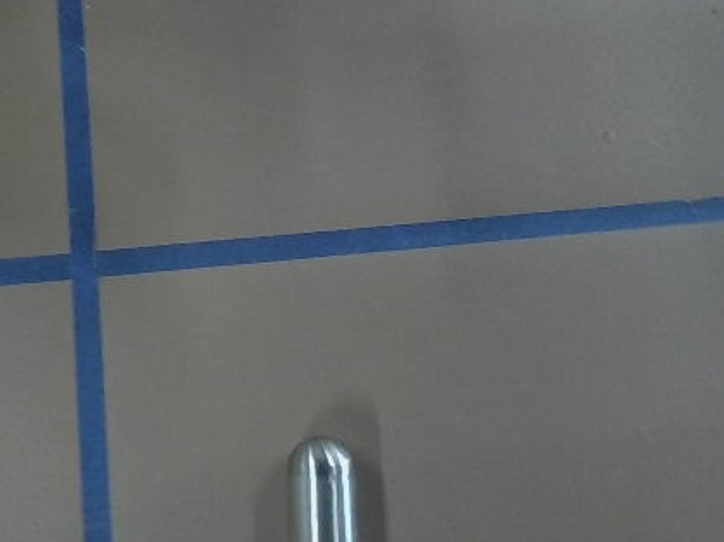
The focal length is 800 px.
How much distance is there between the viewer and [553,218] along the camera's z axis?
0.318m

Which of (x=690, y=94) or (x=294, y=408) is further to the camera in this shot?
(x=690, y=94)

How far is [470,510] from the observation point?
0.992 feet

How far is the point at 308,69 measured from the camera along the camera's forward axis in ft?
1.021

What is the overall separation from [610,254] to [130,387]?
0.621 feet

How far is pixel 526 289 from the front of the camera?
12.34 inches

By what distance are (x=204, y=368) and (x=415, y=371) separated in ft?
0.258

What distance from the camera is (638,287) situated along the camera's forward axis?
0.319 m

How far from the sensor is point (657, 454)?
313 mm

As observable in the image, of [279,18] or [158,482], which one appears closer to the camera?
[158,482]

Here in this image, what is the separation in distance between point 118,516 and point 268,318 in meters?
0.089

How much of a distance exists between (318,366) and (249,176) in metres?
0.077

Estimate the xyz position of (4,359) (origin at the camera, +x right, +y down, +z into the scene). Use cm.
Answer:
(-13.0, 3.3, 28.6)

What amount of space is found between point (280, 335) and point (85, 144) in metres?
0.104

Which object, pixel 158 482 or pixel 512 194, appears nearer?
pixel 158 482

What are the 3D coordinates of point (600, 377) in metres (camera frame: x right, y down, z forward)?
(0.090, 0.040, 0.314)

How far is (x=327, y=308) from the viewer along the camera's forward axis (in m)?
0.303

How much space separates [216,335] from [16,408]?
3.01 inches

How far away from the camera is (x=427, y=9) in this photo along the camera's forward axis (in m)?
0.320

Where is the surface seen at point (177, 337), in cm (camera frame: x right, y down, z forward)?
(-6.8, 2.5, 29.5)

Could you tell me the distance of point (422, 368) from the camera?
30.6 cm
